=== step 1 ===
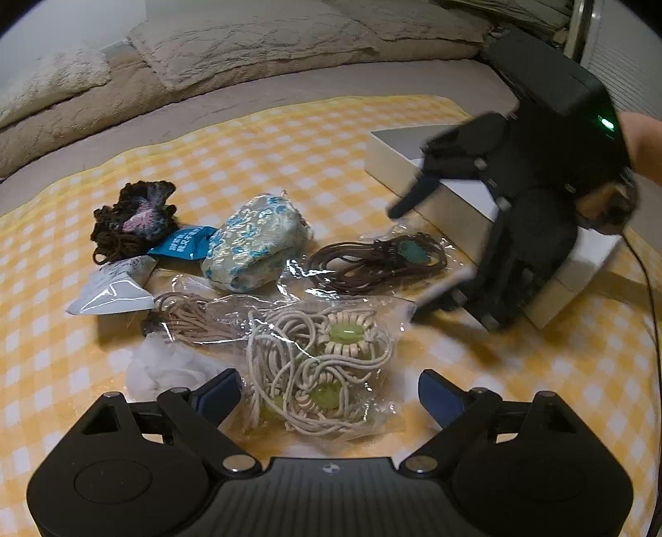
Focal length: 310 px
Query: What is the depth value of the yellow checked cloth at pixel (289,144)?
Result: 384 millimeters
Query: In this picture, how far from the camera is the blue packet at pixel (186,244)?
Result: 234 millimeters
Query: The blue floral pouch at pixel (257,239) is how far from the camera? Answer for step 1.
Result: 211 millimeters
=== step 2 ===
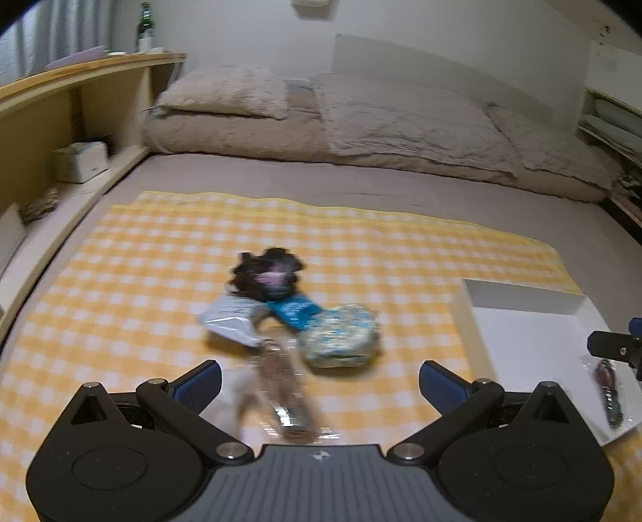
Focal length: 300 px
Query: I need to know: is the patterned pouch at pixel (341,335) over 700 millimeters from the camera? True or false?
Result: false
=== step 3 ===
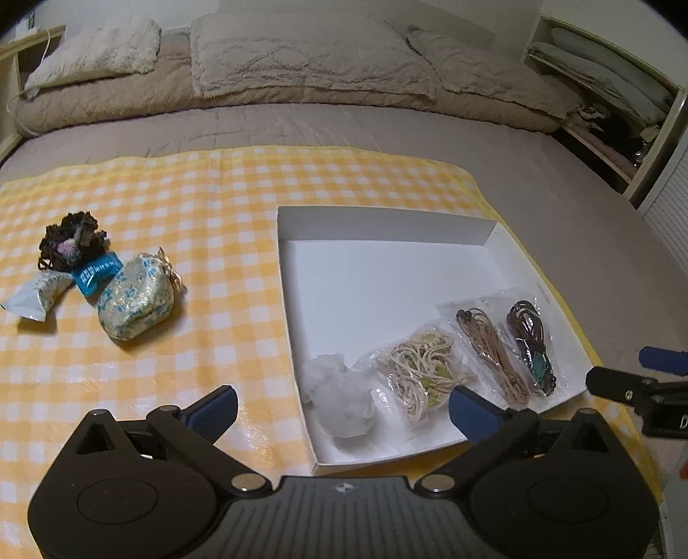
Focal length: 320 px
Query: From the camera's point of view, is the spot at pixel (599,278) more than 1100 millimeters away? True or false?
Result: false
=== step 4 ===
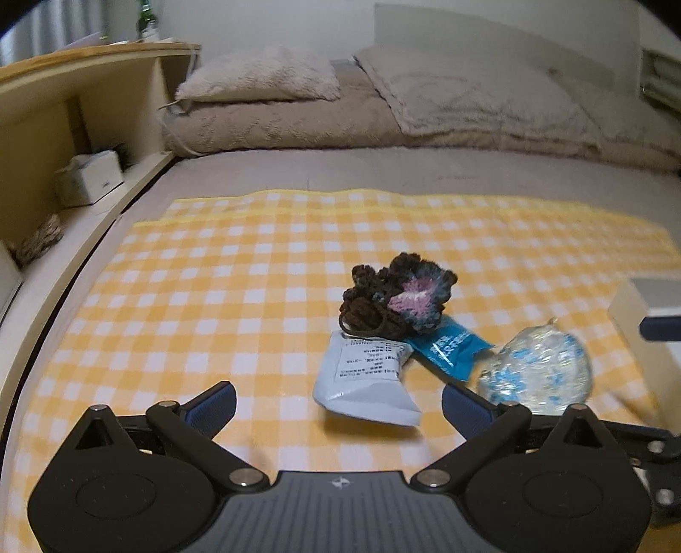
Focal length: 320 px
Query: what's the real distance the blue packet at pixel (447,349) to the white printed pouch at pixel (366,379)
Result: 79 millimeters
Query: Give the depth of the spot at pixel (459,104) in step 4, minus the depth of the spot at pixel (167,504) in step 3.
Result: 551 millimeters
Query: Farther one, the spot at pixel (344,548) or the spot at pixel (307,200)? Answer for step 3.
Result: the spot at pixel (307,200)
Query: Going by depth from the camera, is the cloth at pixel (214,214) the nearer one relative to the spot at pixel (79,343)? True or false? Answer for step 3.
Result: false
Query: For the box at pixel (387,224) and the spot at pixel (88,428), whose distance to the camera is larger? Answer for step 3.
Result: the box at pixel (387,224)
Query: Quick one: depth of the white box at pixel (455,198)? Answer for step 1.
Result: 244 millimeters
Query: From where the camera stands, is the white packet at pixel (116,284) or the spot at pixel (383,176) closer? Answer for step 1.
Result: the white packet at pixel (116,284)
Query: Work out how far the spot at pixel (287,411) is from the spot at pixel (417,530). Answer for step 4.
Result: 174 millimeters
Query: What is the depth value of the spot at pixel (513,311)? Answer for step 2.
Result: 413 millimeters
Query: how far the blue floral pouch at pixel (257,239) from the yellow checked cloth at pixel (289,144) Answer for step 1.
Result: 245 millimeters
